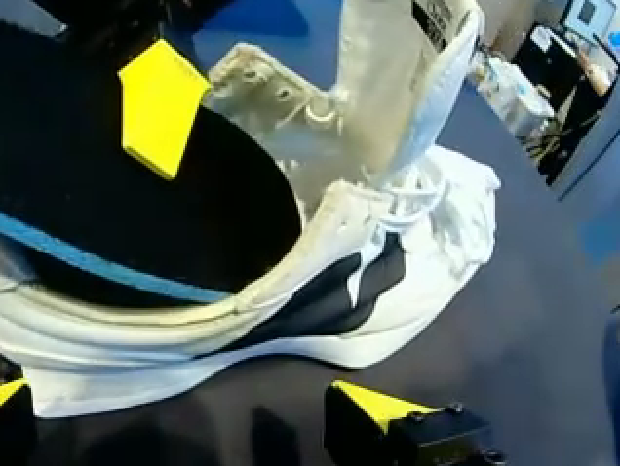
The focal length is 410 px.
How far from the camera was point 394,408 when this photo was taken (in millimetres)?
89

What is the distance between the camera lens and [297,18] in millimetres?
415

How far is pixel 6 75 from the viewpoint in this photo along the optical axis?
73 millimetres

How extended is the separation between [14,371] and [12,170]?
13.0 cm

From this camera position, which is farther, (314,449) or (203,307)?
(314,449)

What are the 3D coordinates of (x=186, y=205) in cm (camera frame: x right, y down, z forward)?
(-3.7, -0.8, 11.8)

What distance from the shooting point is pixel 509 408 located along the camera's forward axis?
23.2 cm

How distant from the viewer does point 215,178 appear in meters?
0.14

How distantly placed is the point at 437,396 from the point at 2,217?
0.747 feet

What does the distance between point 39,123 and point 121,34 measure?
0.10 m

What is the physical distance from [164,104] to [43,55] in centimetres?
4.0

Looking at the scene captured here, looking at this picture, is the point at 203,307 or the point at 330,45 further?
the point at 330,45

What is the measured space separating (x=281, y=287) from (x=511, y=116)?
7.689 ft

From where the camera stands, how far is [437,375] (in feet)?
0.74

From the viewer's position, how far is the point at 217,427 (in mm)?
170

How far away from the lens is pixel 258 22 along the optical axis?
0.39 metres

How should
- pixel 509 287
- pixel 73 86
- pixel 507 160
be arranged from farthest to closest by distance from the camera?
pixel 507 160 > pixel 509 287 > pixel 73 86

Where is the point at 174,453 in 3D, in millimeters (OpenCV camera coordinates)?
(-54, 98, 157)

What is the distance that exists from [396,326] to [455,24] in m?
0.13

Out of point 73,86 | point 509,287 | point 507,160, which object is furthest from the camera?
point 507,160

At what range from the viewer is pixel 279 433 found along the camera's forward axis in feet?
0.59

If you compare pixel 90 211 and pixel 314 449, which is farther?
pixel 314 449

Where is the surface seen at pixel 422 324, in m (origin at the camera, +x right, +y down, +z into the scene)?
(0.060, 0.046, 0.207)
